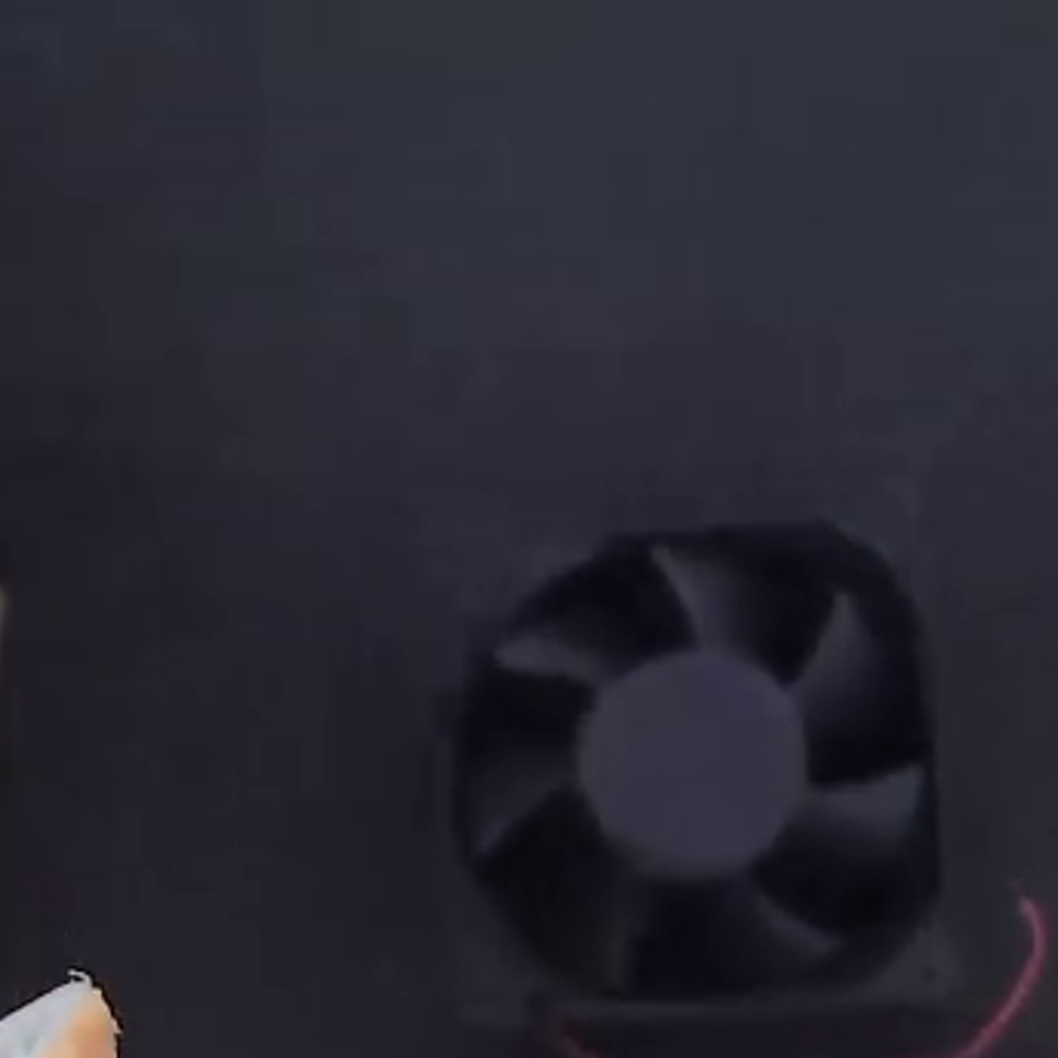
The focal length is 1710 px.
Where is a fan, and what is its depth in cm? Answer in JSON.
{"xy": [693, 798], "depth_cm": 31.3}
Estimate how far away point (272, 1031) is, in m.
0.335
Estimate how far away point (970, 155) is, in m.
0.370
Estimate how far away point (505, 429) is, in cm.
36.0
